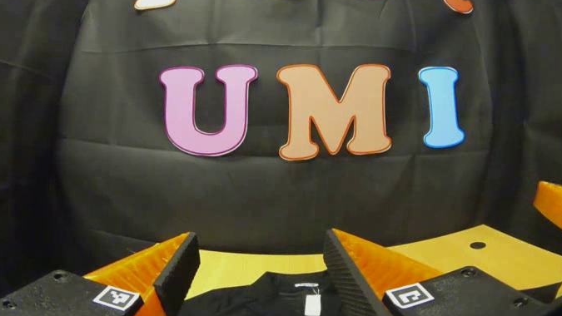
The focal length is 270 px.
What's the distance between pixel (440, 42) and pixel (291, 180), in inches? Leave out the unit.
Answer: 28.3
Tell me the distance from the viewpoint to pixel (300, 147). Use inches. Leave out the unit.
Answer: 29.2
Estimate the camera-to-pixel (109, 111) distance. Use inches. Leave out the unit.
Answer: 28.6
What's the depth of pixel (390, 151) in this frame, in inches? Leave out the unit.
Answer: 29.2
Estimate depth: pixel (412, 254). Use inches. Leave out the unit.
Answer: 26.4
